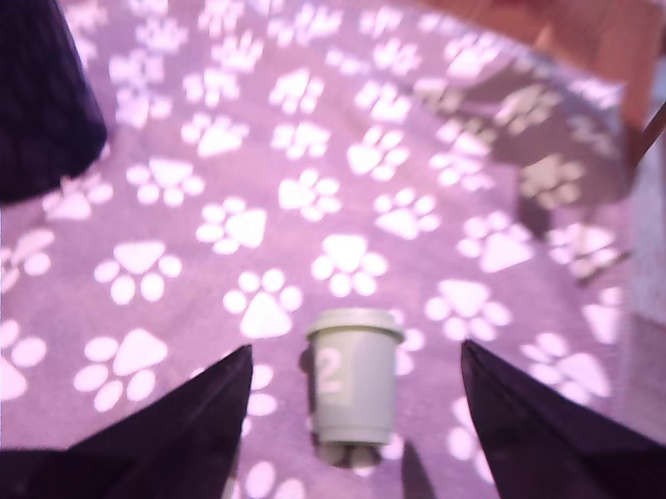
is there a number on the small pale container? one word Yes
I need to know which is nearer the camera, the capsule at (x=354, y=393) or the point at (x=286, y=148). The capsule at (x=354, y=393), I think.
How far back from the lens is the point at (x=432, y=449), in centimeters? A rough figure will do. Maybe 15 cm.
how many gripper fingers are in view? Two gripper fingers are in view.
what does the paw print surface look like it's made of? It looks like soft fabric, like a blanket.
distance from camera to the point at (x=387, y=450), in centimeters? A rough figure will do. Around 15 cm.
